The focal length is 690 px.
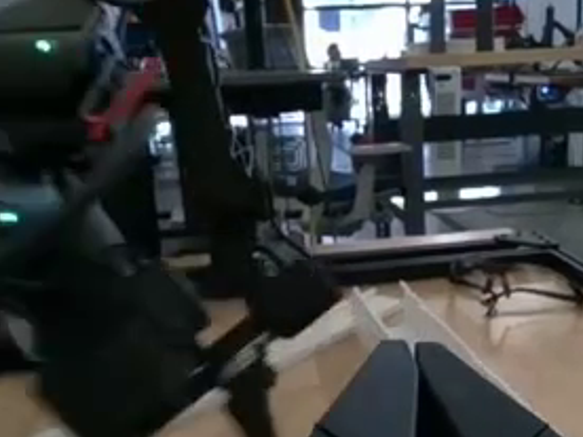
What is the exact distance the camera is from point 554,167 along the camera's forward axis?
3581 millimetres

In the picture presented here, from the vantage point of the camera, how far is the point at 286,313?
318 mm

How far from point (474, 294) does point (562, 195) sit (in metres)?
3.010

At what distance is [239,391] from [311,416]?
0.668 ft

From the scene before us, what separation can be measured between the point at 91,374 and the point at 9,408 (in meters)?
0.297

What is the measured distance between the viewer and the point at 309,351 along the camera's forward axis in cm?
60.0

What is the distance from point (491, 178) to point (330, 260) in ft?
9.456

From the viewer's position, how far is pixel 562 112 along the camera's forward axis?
324.7 cm

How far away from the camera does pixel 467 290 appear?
2.414 feet

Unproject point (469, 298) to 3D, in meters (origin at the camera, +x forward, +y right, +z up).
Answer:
(0.715, 0.190, -0.085)

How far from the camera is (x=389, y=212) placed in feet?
9.604

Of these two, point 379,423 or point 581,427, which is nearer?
point 379,423

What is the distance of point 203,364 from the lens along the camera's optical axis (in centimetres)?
31.5

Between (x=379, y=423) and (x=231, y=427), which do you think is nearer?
(x=379, y=423)

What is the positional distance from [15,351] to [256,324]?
37.5cm

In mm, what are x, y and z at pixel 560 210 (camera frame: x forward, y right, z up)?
(3848, 1548, 48)

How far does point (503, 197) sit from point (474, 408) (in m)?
3.562

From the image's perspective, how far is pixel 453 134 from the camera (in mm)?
3199

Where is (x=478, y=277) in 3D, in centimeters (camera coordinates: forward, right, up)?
(76.1, 21.2, -6.7)

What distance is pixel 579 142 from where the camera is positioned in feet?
11.881
